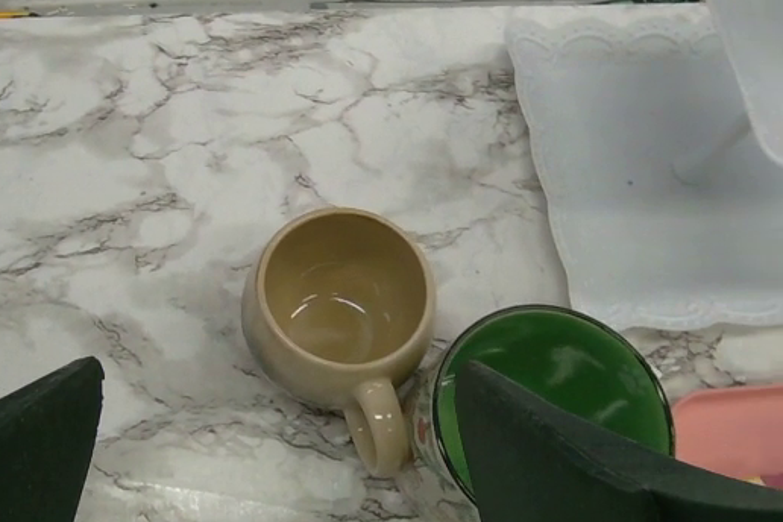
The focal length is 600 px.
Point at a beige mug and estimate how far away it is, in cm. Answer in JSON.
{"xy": [337, 299], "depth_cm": 35.9}
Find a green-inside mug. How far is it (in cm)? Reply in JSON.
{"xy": [563, 355], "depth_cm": 27.9}
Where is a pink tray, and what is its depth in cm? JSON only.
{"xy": [729, 428], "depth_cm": 35.5}
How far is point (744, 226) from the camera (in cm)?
40.6
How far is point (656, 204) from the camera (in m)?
0.409
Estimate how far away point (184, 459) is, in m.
0.339
